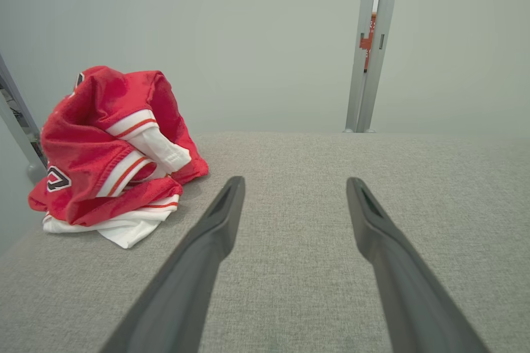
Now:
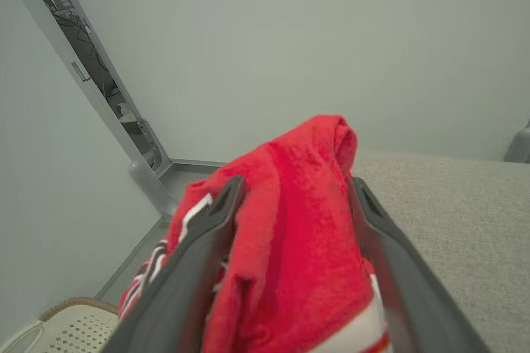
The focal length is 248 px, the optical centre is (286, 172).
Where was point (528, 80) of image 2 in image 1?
[332, 96]
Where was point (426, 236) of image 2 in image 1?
[229, 155]
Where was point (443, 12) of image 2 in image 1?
[273, 53]
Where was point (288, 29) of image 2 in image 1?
[173, 60]
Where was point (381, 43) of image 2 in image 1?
[239, 72]
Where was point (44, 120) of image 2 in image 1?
out of view
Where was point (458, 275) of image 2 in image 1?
[236, 165]
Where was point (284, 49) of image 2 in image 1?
[171, 74]
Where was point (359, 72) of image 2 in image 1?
[228, 91]
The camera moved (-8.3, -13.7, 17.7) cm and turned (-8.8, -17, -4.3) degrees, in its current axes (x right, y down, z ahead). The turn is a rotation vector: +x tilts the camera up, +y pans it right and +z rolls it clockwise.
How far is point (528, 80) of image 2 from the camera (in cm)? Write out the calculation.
In image 1: (332, 96)
Lens distortion: too large to triangulate
Depth by eye ~ 41.4 cm
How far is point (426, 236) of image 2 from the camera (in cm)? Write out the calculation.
In image 1: (229, 155)
Lens distortion: small
Without the rotation = (229, 155) rotated by (8.8, 17, 4.3) degrees = (306, 115)
Shift in y = 115 - 236 = -121 px
Pixels from centre = 115 - 172 = -57 px
Depth = (focal length * move down - pixels from centre * move ahead) / shift = (248 * (-13.7) - (-57) * 17.7) / (-121) = (-3397.6 - (-1008.9)) / (-121) = -2388.7 / (-121) = 19.7 cm
